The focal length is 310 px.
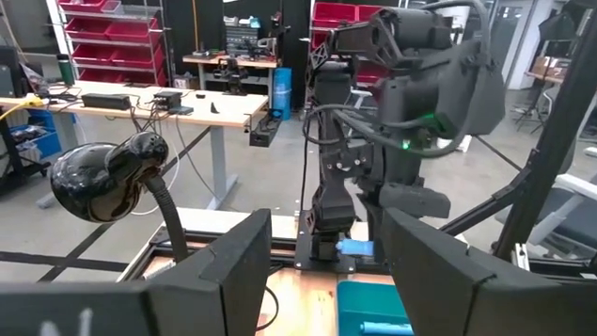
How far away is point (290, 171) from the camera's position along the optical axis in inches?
117.29

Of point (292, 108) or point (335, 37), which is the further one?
point (292, 108)

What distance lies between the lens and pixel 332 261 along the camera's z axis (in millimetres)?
630

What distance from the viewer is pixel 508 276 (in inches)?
2.35

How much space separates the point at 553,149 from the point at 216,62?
400.6cm

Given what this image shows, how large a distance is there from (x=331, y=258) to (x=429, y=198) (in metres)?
0.372

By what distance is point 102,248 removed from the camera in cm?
189.2

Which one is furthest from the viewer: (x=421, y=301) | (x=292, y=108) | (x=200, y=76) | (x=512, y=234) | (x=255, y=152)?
(x=292, y=108)

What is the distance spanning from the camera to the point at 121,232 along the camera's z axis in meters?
2.054

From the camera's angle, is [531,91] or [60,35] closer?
[60,35]

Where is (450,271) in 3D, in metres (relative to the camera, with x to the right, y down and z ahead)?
(0.033, 0.023, 0.066)

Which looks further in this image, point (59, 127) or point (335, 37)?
point (59, 127)

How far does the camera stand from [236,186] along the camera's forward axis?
263.5 centimetres

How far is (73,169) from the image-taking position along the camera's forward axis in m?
0.439

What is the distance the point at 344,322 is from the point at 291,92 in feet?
13.496

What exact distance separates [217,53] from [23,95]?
270.3 cm

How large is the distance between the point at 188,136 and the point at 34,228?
5.690 feet

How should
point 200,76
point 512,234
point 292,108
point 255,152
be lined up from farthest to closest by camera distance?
point 292,108, point 200,76, point 255,152, point 512,234

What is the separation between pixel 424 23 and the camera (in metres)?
0.315

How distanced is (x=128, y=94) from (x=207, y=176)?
3.015 ft

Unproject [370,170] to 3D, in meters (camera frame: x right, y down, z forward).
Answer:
(0.083, 0.003, 0.349)

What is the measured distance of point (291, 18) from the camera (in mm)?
4104

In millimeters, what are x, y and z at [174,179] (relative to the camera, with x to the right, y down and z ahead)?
(-1069, 98, 2627)
